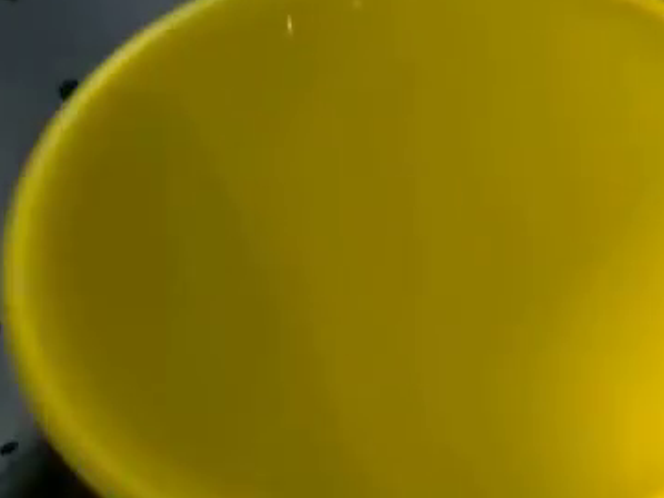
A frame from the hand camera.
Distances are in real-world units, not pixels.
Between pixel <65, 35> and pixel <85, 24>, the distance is 0.2 inches.
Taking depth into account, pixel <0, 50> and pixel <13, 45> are 0.1 inches apart.
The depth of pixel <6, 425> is 7.8 inches.
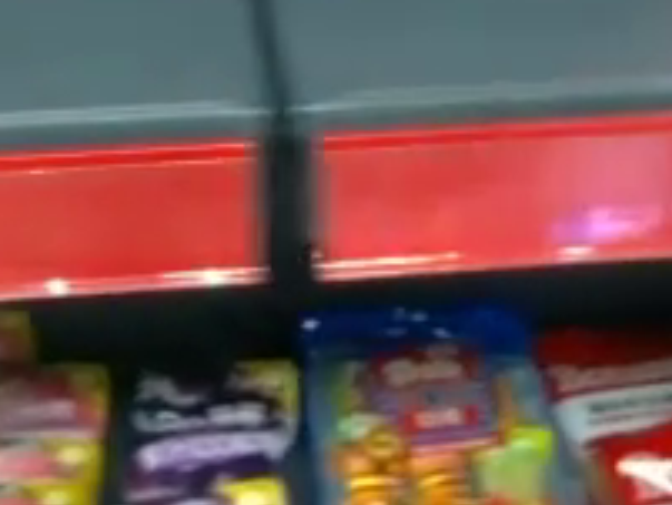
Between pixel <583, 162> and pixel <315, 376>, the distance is 16.9 inches.
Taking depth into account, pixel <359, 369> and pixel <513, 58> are 16.5 inches apart.
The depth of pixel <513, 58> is 12.8 inches.
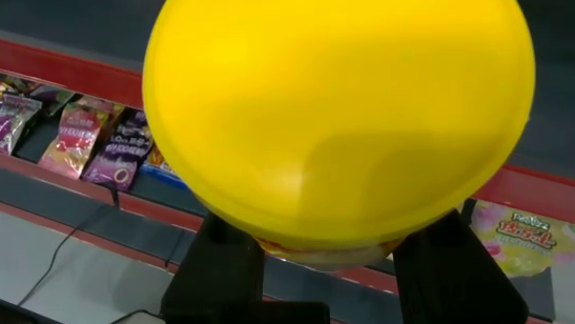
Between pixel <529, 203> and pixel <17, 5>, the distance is 23.1 inches.
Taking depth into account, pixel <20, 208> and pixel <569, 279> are 59.2 inches apart.
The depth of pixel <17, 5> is 16.2 inches.
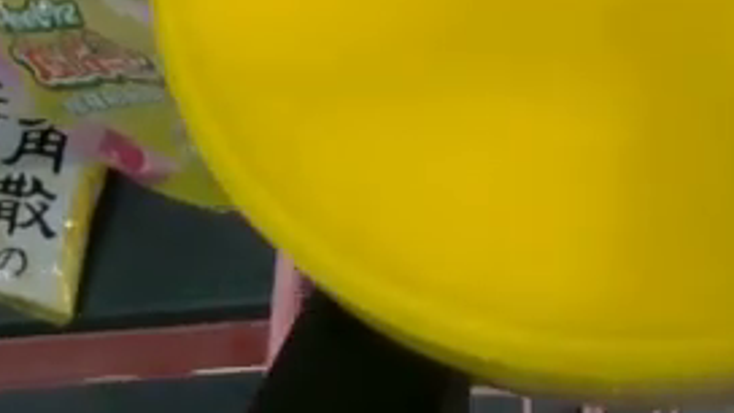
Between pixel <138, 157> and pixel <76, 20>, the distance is 4.0 inches.
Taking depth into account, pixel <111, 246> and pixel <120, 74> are 6.1 inches apart.
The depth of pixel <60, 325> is 21.2 inches.
